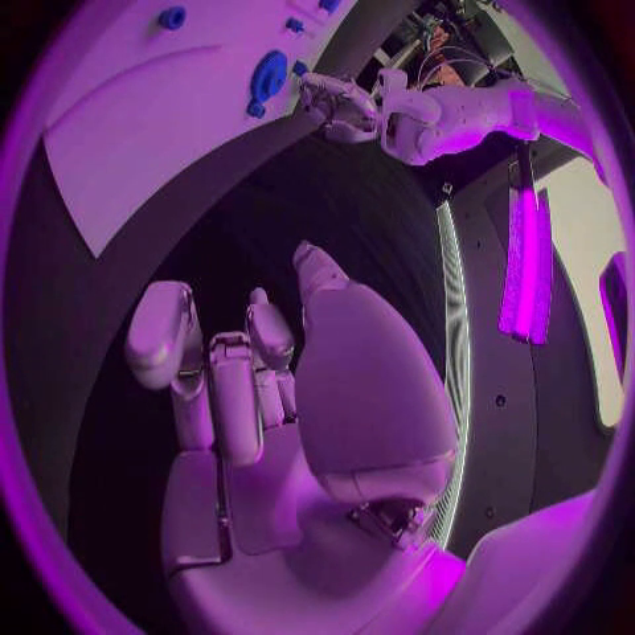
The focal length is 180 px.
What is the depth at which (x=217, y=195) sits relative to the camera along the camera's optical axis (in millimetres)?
279

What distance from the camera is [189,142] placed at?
131 mm

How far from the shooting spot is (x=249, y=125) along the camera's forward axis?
0.677ft

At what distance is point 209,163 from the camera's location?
192 mm

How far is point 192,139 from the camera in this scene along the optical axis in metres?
0.13

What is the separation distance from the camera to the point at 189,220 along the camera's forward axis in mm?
240

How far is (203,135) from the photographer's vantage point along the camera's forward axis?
5.62 inches

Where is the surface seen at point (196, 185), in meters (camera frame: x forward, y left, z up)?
(0.199, 0.167, 0.151)

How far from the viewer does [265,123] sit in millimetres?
243

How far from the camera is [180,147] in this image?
0.408 feet
